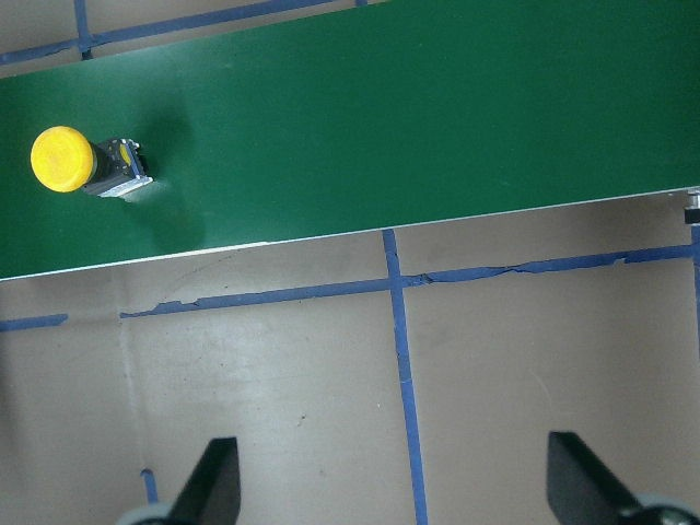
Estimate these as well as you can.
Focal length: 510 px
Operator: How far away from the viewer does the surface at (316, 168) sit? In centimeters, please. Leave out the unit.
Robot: 36
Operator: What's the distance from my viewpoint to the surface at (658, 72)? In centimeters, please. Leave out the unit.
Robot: 32
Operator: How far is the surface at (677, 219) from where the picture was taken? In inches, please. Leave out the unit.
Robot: 16
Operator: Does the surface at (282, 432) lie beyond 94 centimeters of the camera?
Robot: no
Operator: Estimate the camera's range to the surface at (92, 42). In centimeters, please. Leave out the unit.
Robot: 44
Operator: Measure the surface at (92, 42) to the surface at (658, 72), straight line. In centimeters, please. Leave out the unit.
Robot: 44
